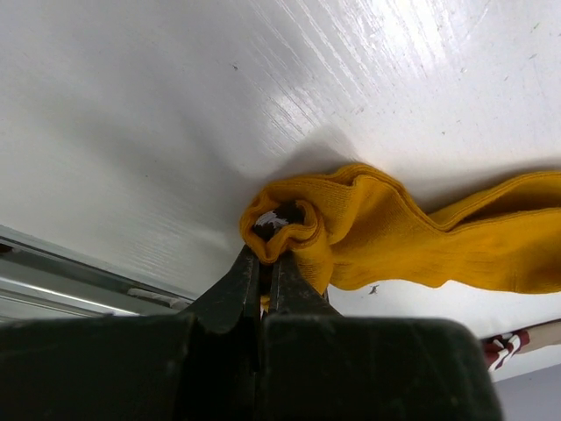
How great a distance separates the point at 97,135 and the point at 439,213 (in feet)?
0.480

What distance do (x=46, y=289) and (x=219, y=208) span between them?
107 mm

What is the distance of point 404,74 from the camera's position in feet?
0.359

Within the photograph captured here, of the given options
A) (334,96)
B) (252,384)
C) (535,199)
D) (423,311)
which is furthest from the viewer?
(423,311)

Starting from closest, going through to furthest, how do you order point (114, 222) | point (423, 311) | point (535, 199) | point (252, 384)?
point (252, 384) < point (114, 222) < point (535, 199) < point (423, 311)

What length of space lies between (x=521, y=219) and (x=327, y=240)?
0.098 metres

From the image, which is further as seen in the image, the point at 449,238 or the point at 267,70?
the point at 449,238

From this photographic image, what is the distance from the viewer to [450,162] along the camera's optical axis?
14.5 centimetres

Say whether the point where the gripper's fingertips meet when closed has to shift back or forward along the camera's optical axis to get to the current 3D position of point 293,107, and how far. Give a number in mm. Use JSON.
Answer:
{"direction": "back", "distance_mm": 36}

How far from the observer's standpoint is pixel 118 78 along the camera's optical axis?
9.7 centimetres

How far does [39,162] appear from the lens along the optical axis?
0.376 ft

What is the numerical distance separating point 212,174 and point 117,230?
52 millimetres

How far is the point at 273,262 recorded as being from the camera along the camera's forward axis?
4.84 inches

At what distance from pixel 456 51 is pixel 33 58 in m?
0.121

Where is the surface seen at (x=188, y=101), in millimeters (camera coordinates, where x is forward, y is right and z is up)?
(106, -29, 35)

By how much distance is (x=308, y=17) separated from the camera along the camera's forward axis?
9.2 cm

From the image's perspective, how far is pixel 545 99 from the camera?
0.126m

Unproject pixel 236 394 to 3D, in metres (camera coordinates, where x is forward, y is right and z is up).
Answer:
(0.067, -0.009, -0.035)

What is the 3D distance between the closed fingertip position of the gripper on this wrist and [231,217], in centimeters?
2.3

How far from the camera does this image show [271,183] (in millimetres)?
137

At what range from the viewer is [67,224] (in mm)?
139

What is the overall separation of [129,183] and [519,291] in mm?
223

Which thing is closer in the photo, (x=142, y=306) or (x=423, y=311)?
(x=142, y=306)

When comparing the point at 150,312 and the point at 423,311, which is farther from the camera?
the point at 423,311

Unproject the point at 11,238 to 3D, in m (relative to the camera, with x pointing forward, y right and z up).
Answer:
(0.144, -0.115, -0.010)

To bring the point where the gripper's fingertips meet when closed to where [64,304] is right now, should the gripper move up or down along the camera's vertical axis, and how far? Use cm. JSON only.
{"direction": "down", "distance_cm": 3.3}

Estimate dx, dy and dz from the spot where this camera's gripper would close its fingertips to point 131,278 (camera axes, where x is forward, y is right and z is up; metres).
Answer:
(0.028, -0.073, -0.016)
